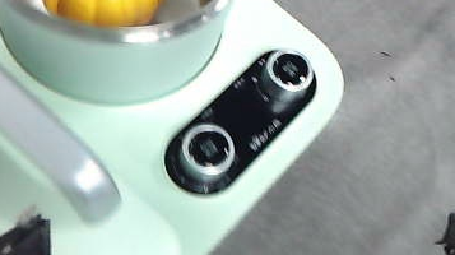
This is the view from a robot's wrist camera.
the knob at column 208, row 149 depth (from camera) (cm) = 35.9
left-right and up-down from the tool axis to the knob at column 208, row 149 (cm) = 2.7 to the left, 8.8 down
